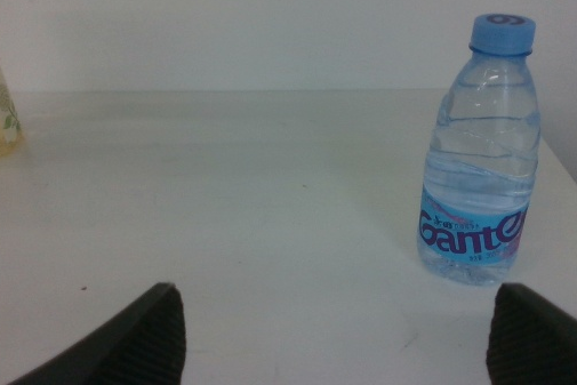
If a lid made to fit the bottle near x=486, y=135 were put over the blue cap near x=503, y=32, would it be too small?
No
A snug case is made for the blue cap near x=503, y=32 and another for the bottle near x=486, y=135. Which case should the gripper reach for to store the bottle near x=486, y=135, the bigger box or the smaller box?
The bigger box
